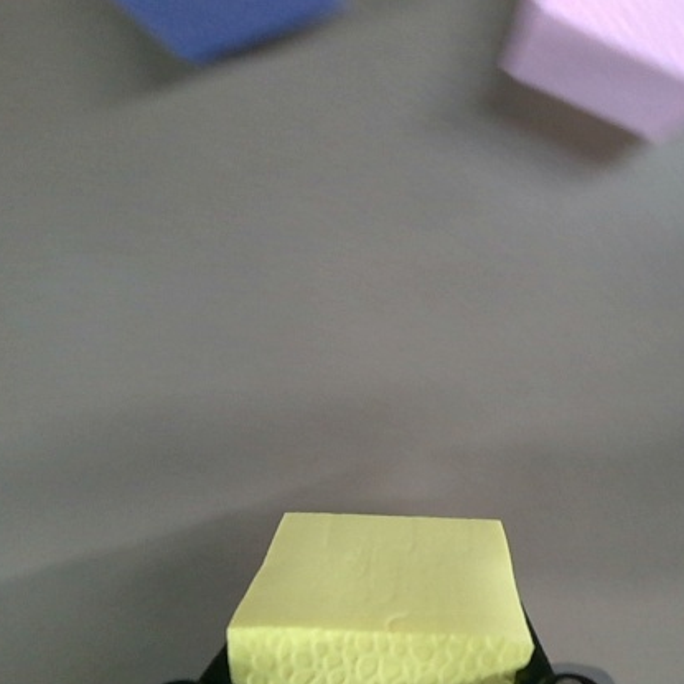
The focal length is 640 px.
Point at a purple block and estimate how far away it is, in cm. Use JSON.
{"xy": [653, 65], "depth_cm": 17.5}
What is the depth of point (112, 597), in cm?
26.5
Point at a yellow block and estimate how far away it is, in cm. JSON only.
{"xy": [379, 640], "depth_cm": 12.0}
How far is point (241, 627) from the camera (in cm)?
12.0
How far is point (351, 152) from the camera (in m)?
0.234
